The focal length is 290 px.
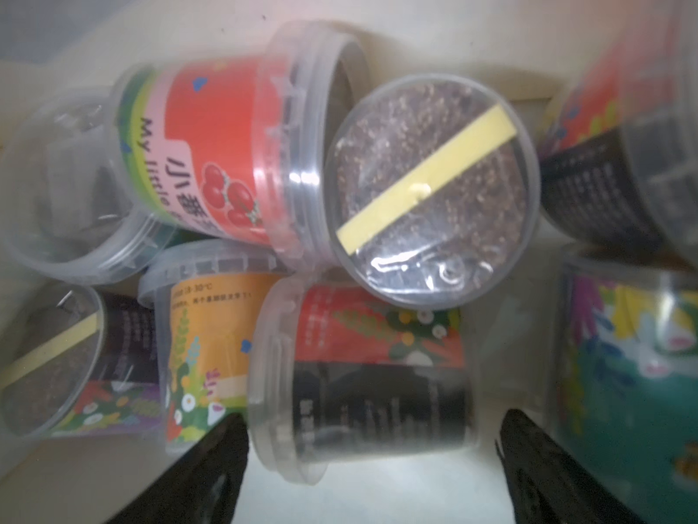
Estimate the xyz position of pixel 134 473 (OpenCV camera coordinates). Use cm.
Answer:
(-13.2, 12.2, 19.4)

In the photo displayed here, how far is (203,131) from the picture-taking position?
3.45 inches

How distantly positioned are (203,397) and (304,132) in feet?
0.288

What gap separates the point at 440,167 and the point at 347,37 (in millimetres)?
52

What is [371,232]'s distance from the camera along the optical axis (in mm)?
80

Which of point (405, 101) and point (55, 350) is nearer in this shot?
point (405, 101)

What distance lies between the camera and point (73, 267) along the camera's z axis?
125mm

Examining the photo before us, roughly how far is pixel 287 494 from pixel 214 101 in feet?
0.553

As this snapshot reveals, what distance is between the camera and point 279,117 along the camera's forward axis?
0.266 ft

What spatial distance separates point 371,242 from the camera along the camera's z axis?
3.16 inches

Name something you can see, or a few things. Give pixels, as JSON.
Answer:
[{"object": "red-and-black-labelled jar", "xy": [363, 376]}]

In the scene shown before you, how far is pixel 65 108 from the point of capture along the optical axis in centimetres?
12.9

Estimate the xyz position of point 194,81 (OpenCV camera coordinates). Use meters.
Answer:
(-0.046, -0.050, 0.092)

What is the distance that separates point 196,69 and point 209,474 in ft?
0.355

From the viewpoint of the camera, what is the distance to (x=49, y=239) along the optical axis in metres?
0.135

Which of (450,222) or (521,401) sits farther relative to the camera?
(521,401)

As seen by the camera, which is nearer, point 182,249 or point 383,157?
point 383,157

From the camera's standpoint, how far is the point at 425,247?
0.078 metres
